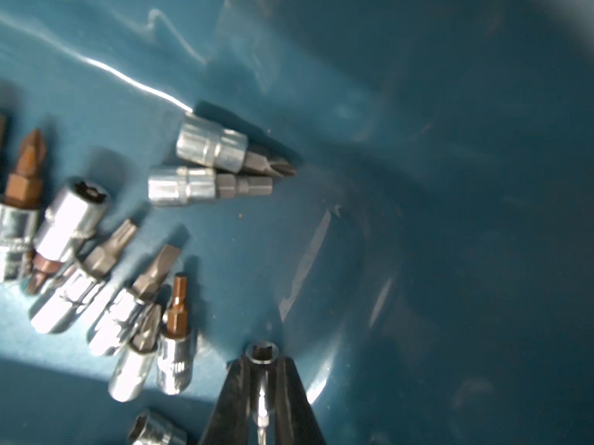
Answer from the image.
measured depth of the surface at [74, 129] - 6 cm
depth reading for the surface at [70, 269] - 7 cm
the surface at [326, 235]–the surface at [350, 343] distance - 4 cm
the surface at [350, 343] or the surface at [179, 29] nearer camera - the surface at [179, 29]
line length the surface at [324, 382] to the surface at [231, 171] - 9 cm
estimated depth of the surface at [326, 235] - 9 cm
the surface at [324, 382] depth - 11 cm
